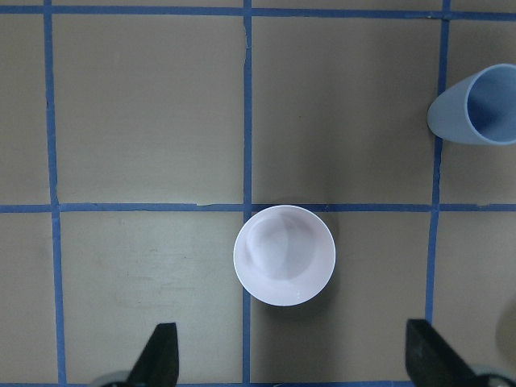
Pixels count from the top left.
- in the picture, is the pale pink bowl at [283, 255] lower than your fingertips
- no
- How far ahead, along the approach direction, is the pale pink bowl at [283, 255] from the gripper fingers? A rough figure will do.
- ~31 centimetres
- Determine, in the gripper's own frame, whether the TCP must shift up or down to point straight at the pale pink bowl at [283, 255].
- down
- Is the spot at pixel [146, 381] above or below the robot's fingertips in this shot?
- below
